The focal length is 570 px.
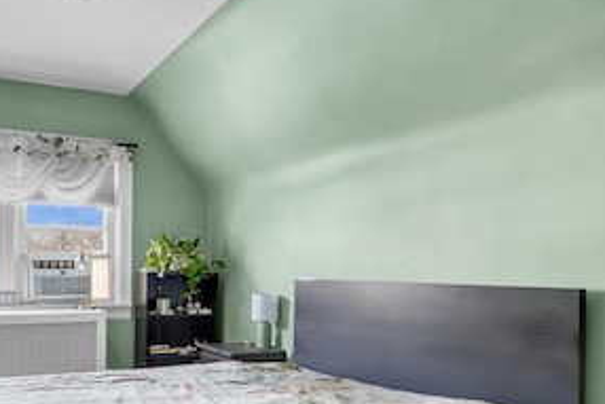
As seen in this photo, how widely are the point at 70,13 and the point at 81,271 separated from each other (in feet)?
7.11

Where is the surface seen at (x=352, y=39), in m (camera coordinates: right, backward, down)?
(0.20, -3.13, -0.79)

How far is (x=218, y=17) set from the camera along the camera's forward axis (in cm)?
353

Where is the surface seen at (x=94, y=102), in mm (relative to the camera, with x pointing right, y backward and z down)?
(-1786, -4737, -840)

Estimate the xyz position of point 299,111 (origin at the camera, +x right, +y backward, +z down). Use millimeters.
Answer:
(-63, -3774, -548)

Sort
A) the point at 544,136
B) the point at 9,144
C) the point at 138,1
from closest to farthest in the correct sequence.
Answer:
1. the point at 544,136
2. the point at 138,1
3. the point at 9,144

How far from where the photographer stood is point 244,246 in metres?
4.73

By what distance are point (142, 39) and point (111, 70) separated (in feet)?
2.16

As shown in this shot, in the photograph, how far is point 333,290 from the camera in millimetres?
3536

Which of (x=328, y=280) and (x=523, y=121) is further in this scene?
(x=328, y=280)

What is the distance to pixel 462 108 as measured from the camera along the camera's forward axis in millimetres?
2999

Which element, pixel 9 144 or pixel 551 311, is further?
pixel 9 144

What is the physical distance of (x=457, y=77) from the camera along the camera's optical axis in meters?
2.93

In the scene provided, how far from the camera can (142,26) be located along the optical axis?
11.8 ft

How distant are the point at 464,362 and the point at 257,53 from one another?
83.0 inches

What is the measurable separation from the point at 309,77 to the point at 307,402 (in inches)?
76.2

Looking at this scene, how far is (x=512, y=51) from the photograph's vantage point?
2.70 meters

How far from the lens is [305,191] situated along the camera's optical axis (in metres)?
4.06

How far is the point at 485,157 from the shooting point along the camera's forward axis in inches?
115

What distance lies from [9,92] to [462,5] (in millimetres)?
3392

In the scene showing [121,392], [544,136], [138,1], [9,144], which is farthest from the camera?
[9,144]

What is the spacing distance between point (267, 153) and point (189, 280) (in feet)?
4.13
